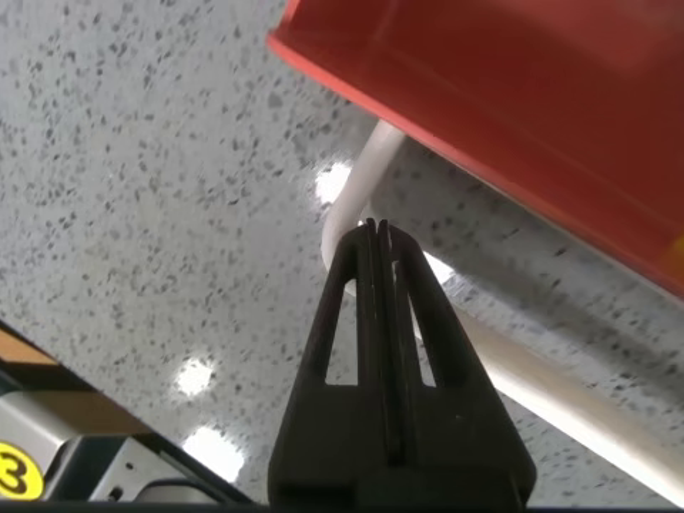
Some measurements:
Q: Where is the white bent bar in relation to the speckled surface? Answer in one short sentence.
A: The white bent bar is above the speckled surface.
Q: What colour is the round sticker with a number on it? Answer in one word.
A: Yellow
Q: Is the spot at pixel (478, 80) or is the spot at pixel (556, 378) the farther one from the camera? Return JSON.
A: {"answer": "spot at pixel (556, 378)"}
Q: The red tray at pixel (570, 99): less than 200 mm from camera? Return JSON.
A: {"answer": true}
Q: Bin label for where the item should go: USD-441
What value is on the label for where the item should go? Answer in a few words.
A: USD-441
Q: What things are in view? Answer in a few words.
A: Red tray or bin, white bent tube, black gripper, numbered sticker, speckled surface
